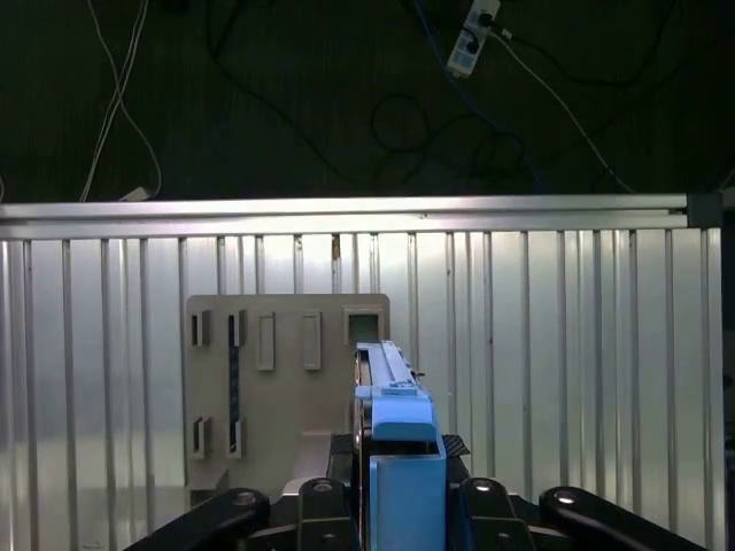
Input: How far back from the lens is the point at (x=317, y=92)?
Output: Its depth is about 1.30 m.
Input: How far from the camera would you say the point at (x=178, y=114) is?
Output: 1.29 m from the camera.
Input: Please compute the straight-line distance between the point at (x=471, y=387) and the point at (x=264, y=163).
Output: They're about 1.02 m apart.
